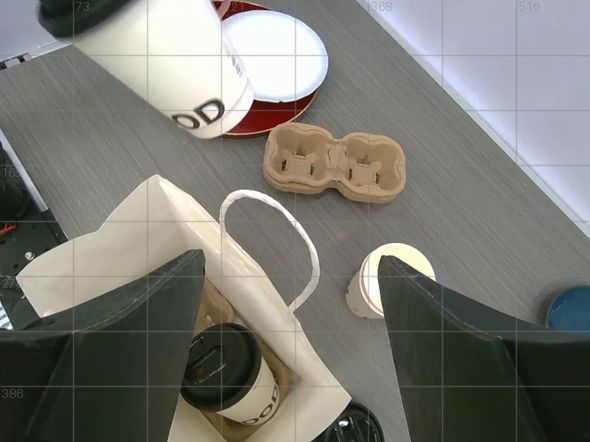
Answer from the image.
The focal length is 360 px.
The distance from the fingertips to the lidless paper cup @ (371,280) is 28 cm.
